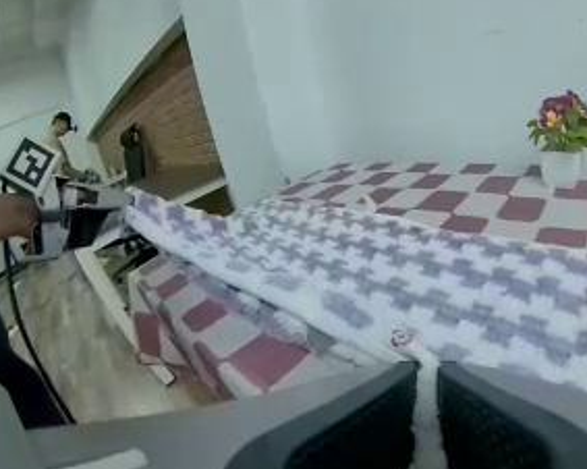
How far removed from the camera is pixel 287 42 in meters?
0.870

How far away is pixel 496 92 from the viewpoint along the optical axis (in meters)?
0.526

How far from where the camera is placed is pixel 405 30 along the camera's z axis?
63.0 centimetres

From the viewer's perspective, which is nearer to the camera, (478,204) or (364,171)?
(478,204)

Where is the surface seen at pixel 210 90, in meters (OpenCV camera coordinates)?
(-0.311, -0.486, 1.089)

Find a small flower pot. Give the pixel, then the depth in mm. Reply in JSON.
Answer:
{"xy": [558, 127], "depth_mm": 323}

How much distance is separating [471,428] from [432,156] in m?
0.769

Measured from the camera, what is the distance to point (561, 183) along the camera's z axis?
0.364 m

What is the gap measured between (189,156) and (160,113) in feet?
1.447

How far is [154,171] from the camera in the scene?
114.37 inches

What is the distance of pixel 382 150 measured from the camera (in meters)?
0.855

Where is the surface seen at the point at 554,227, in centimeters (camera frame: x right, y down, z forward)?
(32.2, -0.5, 29.9)

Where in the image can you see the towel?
(384, 270)

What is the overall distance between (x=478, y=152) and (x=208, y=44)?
912 mm

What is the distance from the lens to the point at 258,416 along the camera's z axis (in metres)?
0.082

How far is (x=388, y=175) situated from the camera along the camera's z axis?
27.20 inches

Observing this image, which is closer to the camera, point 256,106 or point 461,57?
point 461,57

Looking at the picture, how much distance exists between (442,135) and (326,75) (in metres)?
0.418
